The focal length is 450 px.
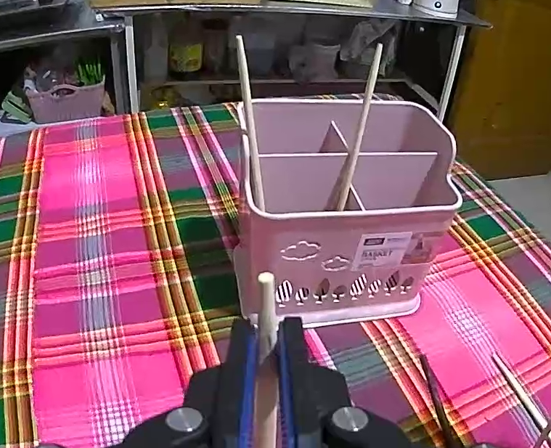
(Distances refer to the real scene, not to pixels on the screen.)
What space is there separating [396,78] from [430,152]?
1.42m

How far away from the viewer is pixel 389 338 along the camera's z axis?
1.071 feet

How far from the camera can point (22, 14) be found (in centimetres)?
89.3

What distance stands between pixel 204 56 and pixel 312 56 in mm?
380

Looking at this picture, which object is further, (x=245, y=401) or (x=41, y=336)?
(x=41, y=336)

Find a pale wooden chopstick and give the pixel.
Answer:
(266,414)

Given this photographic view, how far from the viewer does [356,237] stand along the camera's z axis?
0.28 m

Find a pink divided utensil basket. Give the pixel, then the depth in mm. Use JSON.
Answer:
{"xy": [345, 218], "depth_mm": 270}

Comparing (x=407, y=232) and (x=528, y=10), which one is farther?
(x=528, y=10)

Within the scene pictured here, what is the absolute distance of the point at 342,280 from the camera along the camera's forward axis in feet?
1.02

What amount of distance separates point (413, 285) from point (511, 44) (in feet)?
4.85

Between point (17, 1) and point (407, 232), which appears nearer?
point (407, 232)

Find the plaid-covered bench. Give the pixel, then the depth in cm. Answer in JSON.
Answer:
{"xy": [38, 269], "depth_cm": 34.6}

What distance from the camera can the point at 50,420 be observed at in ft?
0.81

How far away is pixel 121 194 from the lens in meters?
0.44

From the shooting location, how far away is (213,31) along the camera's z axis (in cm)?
137.8

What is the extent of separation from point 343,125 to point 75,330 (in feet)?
0.84

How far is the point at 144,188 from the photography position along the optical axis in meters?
0.45

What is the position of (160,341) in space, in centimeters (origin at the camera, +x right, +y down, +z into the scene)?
(-8.3, 8.6, 31.0)

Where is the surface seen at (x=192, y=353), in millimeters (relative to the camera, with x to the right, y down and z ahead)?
(-59, 93, 305)
